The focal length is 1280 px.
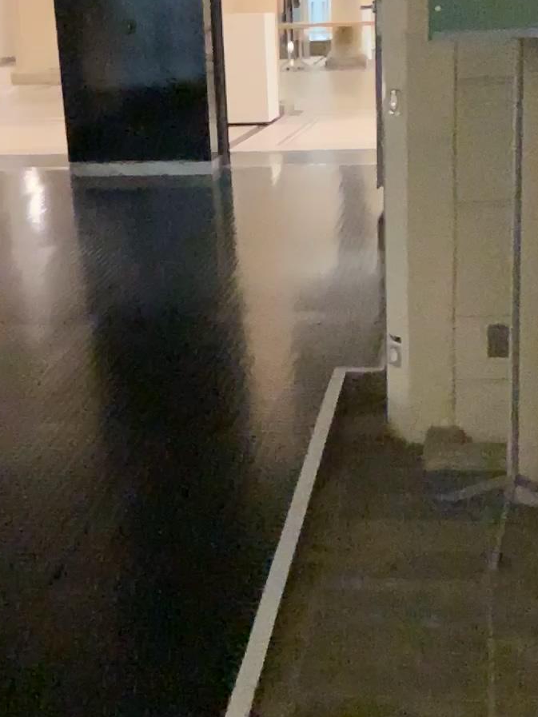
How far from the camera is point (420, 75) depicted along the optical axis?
4.21m

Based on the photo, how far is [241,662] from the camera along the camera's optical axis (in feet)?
9.86

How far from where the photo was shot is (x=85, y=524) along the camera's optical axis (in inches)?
146

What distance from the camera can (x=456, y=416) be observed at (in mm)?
4367

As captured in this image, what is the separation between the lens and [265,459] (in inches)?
162

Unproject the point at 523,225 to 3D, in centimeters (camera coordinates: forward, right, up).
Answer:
(374, 74, 39)

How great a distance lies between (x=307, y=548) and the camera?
12.1 feet

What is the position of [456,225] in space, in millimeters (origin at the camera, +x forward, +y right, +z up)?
(4193, 617, 437)

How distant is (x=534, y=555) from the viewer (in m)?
3.59

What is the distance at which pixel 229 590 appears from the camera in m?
3.32

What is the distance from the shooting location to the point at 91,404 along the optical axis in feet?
15.0
